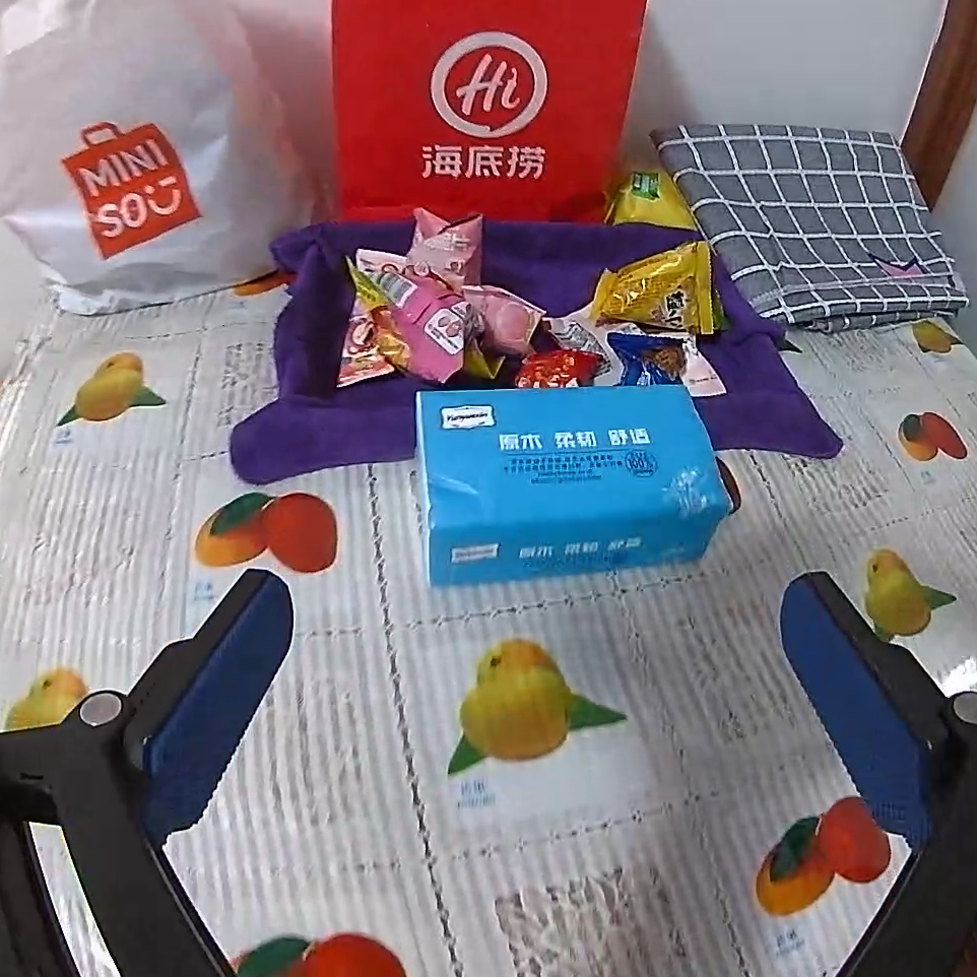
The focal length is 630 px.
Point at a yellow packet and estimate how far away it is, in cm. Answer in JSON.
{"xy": [662, 290], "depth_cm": 41.4}
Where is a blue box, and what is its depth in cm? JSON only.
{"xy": [538, 483], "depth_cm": 29.5}
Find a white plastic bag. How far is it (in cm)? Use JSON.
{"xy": [121, 121], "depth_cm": 31.2}
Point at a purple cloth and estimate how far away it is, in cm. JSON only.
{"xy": [319, 424], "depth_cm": 33.4}
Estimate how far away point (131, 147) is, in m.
0.332
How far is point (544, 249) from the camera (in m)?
0.515
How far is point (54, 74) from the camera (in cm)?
26.1
